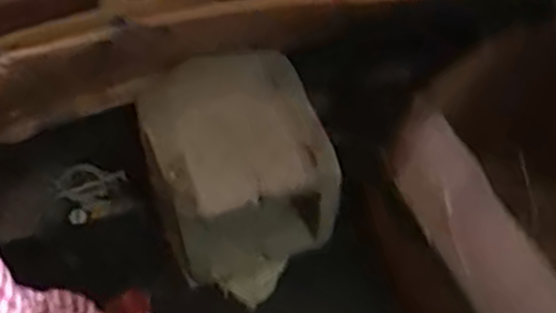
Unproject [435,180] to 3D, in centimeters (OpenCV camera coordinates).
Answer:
(15.1, 2.4, 71.7)

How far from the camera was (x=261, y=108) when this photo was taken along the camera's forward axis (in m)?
0.860

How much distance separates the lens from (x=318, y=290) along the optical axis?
1039 millimetres

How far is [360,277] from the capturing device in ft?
3.352

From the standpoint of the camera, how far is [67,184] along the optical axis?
45.04 inches

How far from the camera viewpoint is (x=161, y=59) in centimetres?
90.3

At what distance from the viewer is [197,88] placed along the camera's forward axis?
889 mm

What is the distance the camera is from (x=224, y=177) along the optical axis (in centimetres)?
85.1

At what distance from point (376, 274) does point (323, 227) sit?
16.2 centimetres

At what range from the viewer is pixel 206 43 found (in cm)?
89.5

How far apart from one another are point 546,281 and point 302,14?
1.334 ft

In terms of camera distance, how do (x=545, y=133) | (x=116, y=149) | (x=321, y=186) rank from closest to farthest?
(x=321, y=186)
(x=545, y=133)
(x=116, y=149)

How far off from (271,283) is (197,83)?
262 millimetres

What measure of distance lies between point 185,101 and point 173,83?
1.13 inches

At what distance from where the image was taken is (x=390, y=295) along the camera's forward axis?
1003 millimetres

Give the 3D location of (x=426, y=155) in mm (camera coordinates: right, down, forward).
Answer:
(142, -1, 712)

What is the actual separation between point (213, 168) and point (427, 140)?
26.5 cm

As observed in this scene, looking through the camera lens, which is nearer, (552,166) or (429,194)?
(429,194)

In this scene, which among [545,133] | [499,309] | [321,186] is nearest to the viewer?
[499,309]

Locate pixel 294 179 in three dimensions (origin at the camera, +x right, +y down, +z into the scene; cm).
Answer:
(1.8, 2.6, 83.2)

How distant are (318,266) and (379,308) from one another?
101 millimetres

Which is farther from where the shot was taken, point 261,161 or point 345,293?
point 345,293

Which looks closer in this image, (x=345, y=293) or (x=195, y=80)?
(x=195, y=80)
